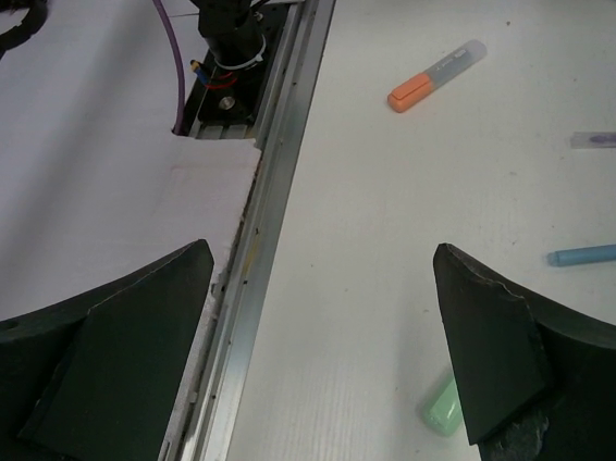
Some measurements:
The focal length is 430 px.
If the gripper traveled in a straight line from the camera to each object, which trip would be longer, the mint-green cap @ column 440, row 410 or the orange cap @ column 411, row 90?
The orange cap.
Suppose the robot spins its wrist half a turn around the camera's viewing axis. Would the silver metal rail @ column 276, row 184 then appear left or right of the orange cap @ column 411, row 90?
Right.
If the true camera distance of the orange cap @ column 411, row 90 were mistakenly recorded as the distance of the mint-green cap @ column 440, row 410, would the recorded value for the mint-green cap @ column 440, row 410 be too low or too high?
Too high.
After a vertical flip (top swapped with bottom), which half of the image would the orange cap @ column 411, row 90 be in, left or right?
Right.
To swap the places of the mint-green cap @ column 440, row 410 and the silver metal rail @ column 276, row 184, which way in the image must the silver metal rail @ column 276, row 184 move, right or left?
Right.
